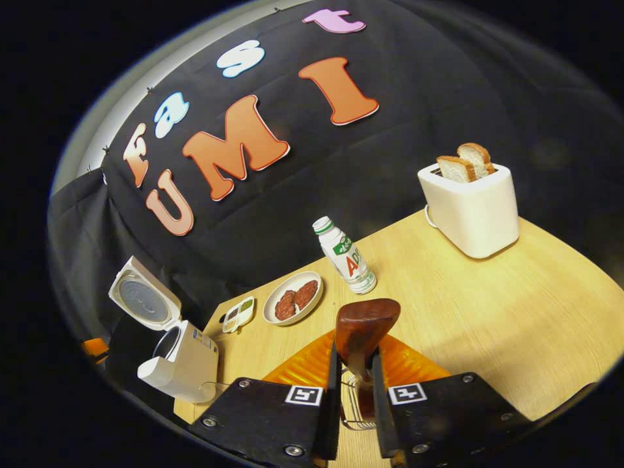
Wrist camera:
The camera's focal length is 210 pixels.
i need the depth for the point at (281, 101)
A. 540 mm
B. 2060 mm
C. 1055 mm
A
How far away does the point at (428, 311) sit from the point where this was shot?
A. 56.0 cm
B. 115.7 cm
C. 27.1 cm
C
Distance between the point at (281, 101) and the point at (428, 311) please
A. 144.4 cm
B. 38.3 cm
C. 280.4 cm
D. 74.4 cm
D
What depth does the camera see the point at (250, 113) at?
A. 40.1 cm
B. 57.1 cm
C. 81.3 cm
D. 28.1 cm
B
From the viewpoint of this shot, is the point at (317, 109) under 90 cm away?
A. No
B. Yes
B
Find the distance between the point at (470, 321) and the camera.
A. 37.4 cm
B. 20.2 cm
B
